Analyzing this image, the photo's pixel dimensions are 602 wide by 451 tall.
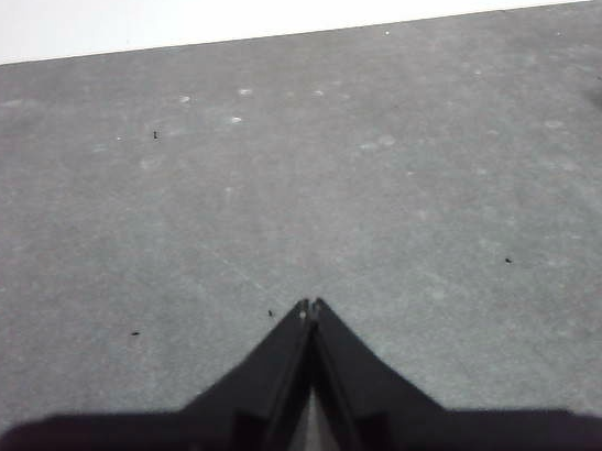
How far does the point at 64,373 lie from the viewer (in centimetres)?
25.5

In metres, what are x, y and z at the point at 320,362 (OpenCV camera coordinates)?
(0.004, 0.028, 0.103)

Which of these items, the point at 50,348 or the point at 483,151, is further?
the point at 483,151

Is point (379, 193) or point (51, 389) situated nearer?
point (51, 389)

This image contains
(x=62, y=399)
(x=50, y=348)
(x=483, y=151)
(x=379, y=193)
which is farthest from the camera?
(x=483, y=151)

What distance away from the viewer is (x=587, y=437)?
0.176 feet

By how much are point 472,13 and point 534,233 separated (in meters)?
0.547

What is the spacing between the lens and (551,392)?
230 millimetres

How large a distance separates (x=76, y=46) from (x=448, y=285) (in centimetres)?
61.0

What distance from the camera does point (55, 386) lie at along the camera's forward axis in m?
0.248

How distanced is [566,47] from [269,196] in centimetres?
46.1

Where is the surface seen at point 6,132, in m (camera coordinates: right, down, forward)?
(-0.284, -0.090, 0.489)

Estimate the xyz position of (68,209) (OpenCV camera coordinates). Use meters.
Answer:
(-0.171, -0.012, 0.373)

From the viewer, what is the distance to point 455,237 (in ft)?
1.064

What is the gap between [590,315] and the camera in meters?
0.265

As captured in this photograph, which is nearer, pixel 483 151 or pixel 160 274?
pixel 160 274

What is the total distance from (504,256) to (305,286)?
12.4cm

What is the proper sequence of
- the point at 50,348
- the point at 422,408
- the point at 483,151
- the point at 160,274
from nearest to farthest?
the point at 422,408 → the point at 50,348 → the point at 160,274 → the point at 483,151

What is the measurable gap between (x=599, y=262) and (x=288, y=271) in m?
0.186

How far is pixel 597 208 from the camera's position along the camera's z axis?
1.118 ft

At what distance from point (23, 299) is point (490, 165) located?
1.115 feet

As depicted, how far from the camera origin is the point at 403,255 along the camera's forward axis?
312 millimetres

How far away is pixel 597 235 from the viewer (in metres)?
0.318
